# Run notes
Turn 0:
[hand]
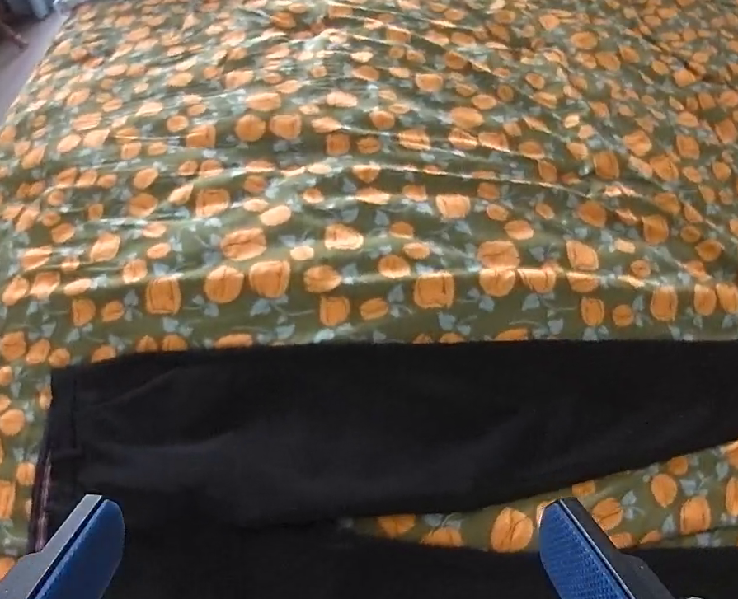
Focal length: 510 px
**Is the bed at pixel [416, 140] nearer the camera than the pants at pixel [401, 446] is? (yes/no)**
No

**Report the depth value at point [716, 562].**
Around 16.7 inches

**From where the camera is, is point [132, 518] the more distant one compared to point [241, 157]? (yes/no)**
No

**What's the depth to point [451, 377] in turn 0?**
Around 21.3 inches

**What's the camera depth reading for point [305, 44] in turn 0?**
Around 32.8 inches

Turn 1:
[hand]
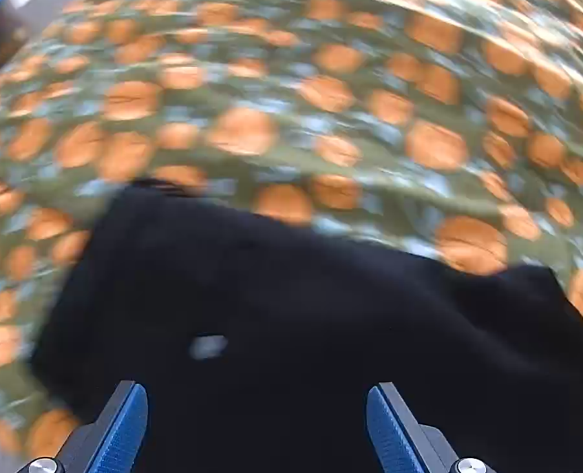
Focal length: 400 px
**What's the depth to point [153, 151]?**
Around 12.1 inches

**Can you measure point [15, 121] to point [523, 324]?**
Around 19.6 inches

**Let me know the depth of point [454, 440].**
Around 8.0 inches

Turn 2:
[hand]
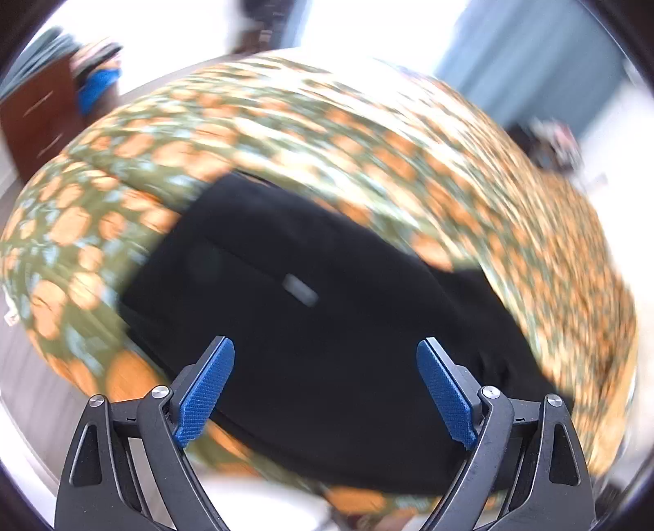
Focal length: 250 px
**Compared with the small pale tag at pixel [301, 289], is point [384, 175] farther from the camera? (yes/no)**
Yes

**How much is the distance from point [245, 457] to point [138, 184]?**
Around 11.0 inches

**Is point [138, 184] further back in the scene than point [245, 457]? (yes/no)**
Yes

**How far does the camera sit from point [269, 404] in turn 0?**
Around 20.3 inches

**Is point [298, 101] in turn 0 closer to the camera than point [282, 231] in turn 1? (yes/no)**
No

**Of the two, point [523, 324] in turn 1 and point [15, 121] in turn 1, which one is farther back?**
Point [15, 121] in turn 1

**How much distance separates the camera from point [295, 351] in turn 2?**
Around 6.8 inches

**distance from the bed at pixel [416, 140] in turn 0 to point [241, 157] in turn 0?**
Around 9.9 inches

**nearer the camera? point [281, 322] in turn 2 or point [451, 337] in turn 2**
Point [281, 322] in turn 2

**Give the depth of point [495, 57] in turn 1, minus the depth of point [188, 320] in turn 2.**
7.0 inches

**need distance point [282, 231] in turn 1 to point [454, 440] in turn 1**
Around 6.8 inches

